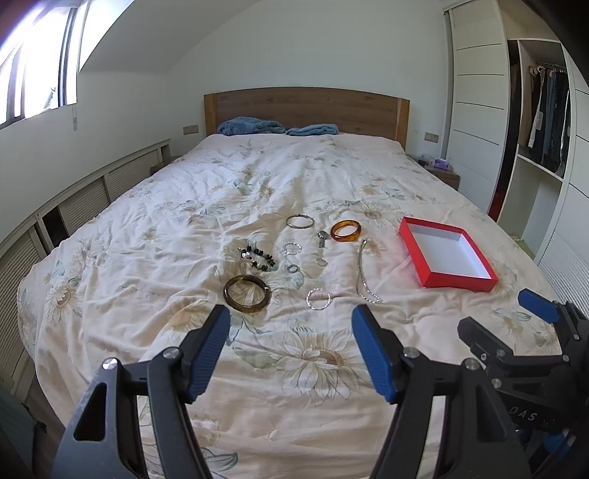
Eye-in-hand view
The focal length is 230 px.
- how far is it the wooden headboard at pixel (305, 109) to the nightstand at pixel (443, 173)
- ~134.0 cm
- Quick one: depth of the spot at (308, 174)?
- ~88.3 cm
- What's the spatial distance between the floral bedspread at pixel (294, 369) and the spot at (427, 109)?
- ~240.1 cm
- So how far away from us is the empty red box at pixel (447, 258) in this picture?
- ~44.6 cm
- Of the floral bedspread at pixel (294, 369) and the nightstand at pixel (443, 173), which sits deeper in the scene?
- the nightstand
